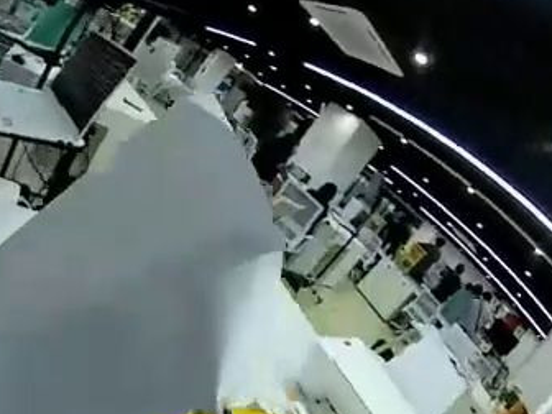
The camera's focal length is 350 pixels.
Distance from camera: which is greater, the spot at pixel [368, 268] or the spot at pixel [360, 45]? The spot at pixel [368, 268], by depth.
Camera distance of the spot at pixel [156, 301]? 0.12 metres.
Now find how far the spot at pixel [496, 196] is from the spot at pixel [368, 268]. It's about 2.45 metres.
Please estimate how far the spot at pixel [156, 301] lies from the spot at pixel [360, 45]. Looks like 3.59 metres.
